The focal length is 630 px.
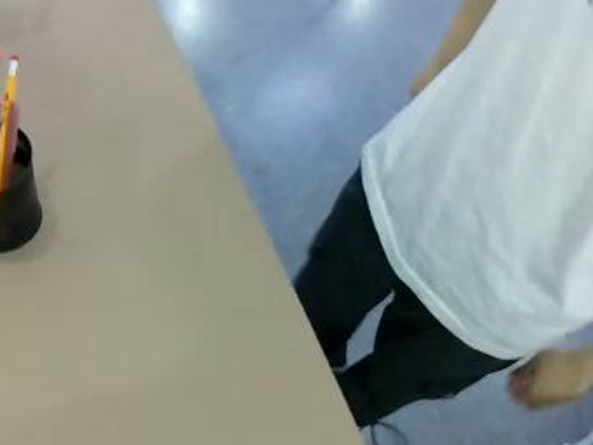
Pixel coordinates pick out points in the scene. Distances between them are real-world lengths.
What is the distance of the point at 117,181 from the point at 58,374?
0.699 ft

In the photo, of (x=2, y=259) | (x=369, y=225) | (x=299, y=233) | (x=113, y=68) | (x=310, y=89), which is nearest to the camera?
(x=2, y=259)

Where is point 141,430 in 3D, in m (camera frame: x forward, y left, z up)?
(0.503, 0.130, -0.175)

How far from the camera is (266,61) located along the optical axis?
7.018 ft

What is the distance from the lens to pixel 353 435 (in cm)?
54.7

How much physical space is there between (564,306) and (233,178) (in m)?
0.369

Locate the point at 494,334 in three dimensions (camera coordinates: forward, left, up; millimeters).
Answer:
(707, -234, -126)

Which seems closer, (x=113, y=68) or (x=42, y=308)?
(x=42, y=308)

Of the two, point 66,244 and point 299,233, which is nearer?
point 66,244

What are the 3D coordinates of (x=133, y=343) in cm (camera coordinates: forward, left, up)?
(54.3, 14.6, -10.7)

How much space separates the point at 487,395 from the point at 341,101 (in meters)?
1.065

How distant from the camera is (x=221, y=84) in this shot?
2027 mm

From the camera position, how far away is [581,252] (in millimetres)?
541

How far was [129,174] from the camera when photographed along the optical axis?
638mm

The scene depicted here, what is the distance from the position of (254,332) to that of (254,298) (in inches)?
1.42

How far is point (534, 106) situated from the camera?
524mm

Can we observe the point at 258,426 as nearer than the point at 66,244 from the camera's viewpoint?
Yes

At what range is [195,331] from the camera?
0.565 m

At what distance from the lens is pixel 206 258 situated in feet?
1.996

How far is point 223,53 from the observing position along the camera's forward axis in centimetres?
211.3

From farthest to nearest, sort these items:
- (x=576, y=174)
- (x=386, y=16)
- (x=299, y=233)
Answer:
(x=386, y=16) → (x=299, y=233) → (x=576, y=174)

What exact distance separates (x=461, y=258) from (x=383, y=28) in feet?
6.325

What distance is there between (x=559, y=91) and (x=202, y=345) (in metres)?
0.385
